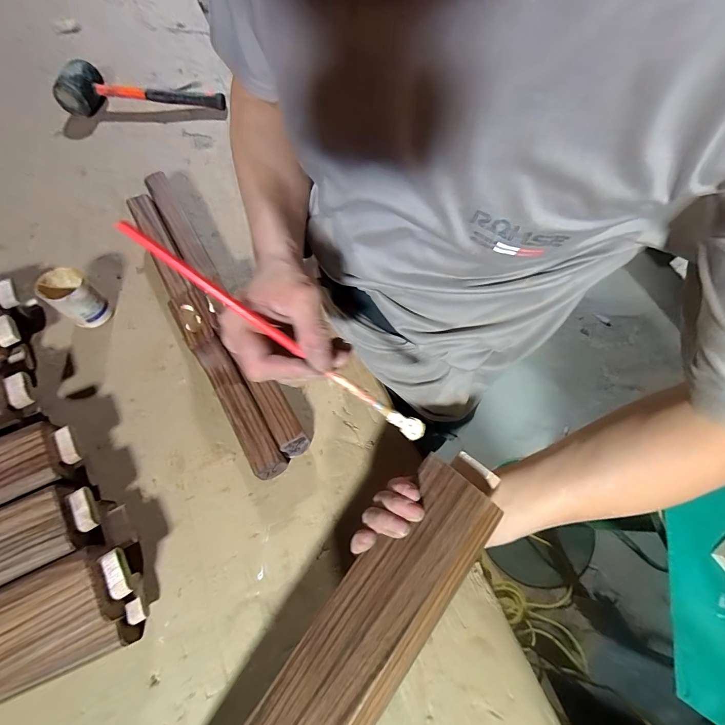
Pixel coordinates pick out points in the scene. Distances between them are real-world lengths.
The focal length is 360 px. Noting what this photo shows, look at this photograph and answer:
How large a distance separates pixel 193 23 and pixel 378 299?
126.2 cm

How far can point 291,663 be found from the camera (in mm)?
314

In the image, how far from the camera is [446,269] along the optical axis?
0.311m

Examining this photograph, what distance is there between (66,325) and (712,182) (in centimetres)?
78.1

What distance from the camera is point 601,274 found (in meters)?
0.303

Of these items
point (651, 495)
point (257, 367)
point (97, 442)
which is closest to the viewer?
point (257, 367)

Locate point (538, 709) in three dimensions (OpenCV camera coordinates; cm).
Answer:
(18.8, 37.1, 38.0)

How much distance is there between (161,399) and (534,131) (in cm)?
55.5

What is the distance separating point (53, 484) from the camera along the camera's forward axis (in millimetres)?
415

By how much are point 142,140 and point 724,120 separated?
3.211 feet

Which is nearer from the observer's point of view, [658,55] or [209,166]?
[658,55]

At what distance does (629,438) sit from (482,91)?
279 mm

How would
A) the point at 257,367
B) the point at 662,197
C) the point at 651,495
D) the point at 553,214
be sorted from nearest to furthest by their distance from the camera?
the point at 662,197
the point at 553,214
the point at 257,367
the point at 651,495

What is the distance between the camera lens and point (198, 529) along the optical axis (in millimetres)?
459

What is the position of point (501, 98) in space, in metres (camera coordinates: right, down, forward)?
(0.066, -0.124, 0.167)

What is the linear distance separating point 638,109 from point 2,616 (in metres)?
0.630

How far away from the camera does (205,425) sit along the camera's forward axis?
0.518 metres

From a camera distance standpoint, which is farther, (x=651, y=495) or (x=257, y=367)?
(x=651, y=495)

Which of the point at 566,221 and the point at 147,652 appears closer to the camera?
the point at 566,221

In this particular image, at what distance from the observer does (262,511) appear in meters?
0.465

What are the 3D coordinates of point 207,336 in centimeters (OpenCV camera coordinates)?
(-21.0, -3.5, 48.1)

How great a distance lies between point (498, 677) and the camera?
0.390 m

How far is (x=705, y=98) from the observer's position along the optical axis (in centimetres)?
14.2
